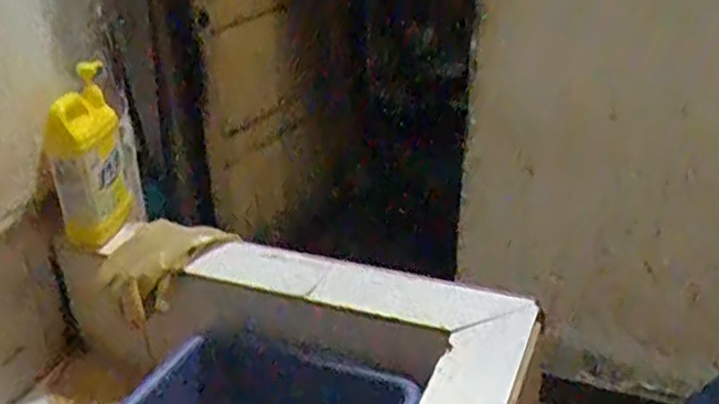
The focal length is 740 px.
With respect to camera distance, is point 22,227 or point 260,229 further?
point 260,229

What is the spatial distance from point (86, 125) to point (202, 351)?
36.8 cm

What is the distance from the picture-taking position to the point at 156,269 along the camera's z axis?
1.07 m

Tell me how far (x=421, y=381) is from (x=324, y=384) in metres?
0.13

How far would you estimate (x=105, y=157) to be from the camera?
3.643 ft

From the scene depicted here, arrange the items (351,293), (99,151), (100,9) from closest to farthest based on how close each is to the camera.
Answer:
(351,293) < (99,151) < (100,9)

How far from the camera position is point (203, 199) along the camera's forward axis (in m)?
1.35

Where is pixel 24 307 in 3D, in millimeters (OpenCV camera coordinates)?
(-508, 160, 1124)

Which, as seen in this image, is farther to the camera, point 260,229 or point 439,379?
point 260,229

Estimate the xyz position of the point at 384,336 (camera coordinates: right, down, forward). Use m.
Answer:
(0.033, 0.179, 0.988)

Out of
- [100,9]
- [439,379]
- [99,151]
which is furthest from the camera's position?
[100,9]

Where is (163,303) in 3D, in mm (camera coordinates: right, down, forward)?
(-284, 146, 1073)

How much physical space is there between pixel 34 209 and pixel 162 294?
255 millimetres

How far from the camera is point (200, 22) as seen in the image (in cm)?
121.3

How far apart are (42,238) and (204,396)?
0.36m

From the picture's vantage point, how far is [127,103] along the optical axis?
1253mm

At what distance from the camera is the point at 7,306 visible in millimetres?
1108

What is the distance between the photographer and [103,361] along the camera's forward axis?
117.4cm

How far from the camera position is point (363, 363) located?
98.0 cm

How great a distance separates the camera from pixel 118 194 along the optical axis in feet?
3.80

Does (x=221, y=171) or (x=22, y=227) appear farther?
(x=221, y=171)

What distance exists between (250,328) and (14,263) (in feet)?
1.26

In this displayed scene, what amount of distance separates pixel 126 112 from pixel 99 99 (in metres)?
0.14
